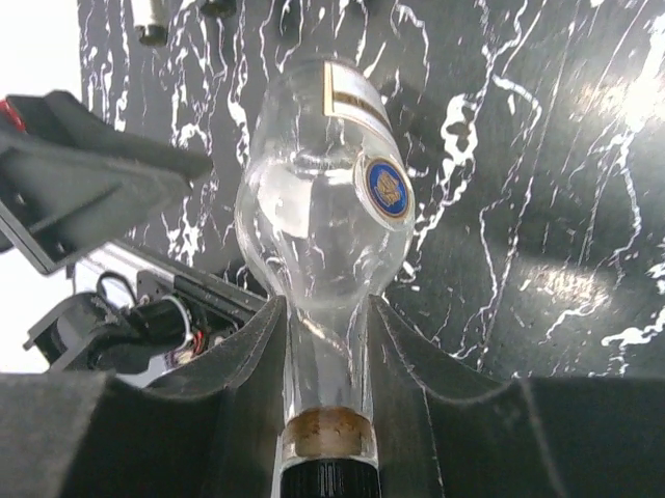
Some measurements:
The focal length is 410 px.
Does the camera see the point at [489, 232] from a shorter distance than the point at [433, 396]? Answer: No
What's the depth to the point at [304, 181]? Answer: The z-distance from the camera to the point at [304, 181] is 16.8 centimeters.
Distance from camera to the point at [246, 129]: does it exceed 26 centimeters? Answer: Yes
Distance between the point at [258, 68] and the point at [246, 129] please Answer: The distance separating the point at [258, 68] and the point at [246, 129] is roughly 5.4 centimeters.
